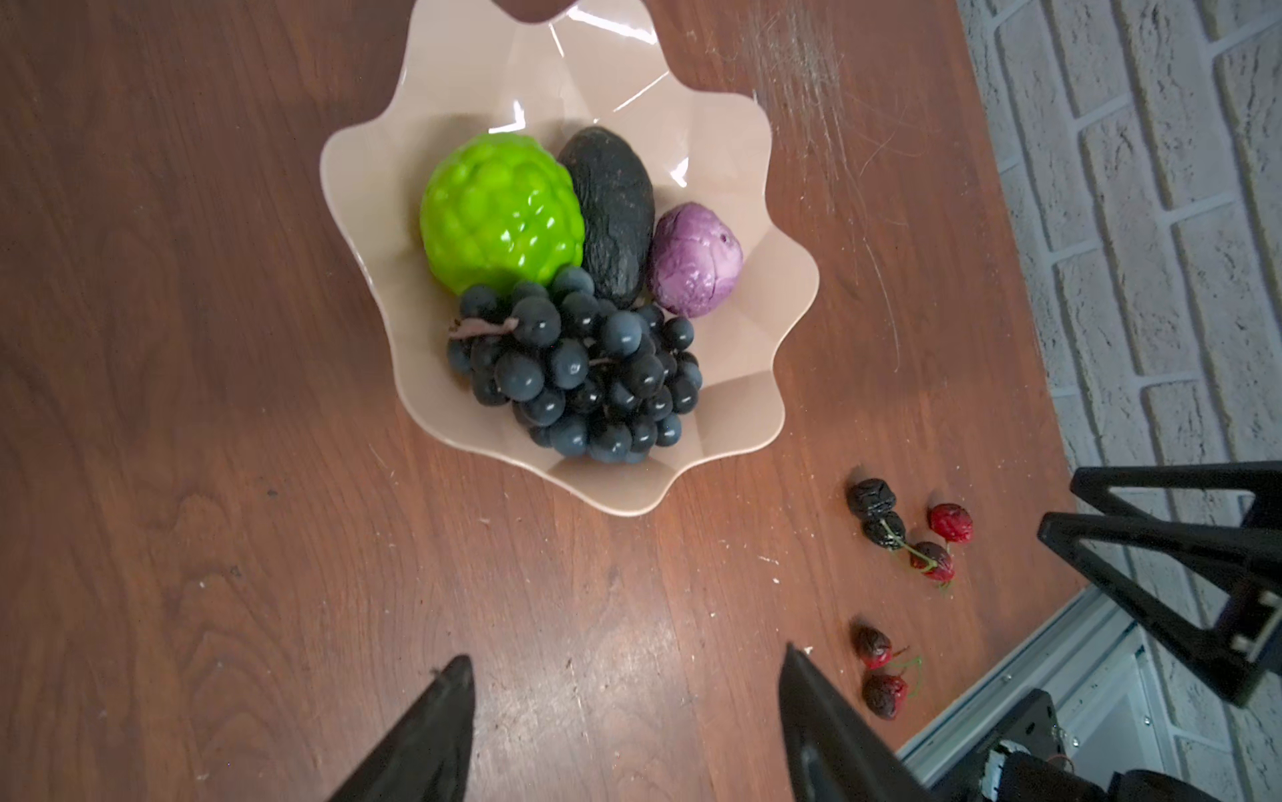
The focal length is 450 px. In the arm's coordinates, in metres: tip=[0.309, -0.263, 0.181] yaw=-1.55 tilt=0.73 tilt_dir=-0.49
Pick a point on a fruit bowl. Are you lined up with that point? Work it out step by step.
Fruit bowl: pixel (728, 174)
Going straight down, the gripper lands at: (504, 561)
Error right in the image ≈ 0.129 m
Error up in the image ≈ 0.225 m
Image right, in the arm's axes = (cos(yaw), sin(yaw)) = (cos(-1.55), sin(-1.55)) = (0.021, -1.000)
Image up, in the arm's axes = (-sin(yaw), cos(yaw)) = (1.000, 0.021)
Move = error right · image right + error up · image up = 0.129 · (0.021, -1.000) + 0.225 · (1.000, 0.021) = (0.228, -0.124) m
Target = tip + move = (0.309, -0.263) + (0.228, -0.124) = (0.537, -0.387) m
Length of the move = √(0.228² + (-0.124)²) = 0.260 m
Lined up (within 0.02 m)? 0.260 ≥ 0.02, so no
